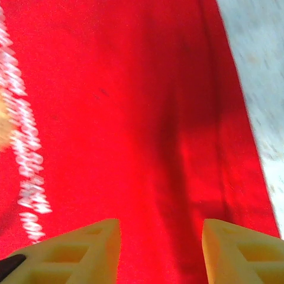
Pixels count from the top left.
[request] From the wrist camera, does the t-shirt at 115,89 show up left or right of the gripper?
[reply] Left.
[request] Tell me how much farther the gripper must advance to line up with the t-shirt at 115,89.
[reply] 79 mm.
